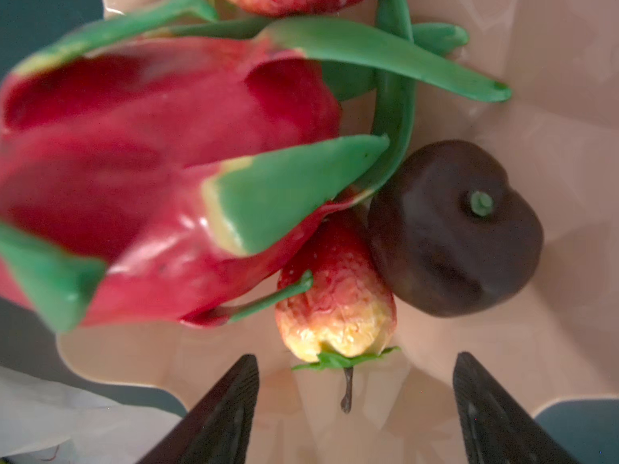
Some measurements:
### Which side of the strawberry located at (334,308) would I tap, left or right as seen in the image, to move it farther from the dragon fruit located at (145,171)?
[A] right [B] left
B

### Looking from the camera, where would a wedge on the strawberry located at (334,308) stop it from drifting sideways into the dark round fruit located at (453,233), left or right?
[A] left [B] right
B

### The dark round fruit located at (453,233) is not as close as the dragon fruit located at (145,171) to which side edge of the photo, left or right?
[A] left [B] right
A

